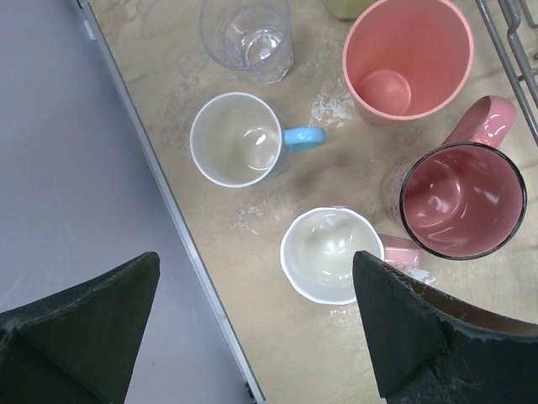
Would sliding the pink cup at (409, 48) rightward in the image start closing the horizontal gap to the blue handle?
no
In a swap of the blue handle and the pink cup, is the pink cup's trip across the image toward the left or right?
left
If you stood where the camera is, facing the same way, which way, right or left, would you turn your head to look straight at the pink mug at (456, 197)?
right
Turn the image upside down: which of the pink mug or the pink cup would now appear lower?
the pink cup
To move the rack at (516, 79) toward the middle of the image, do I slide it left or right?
left
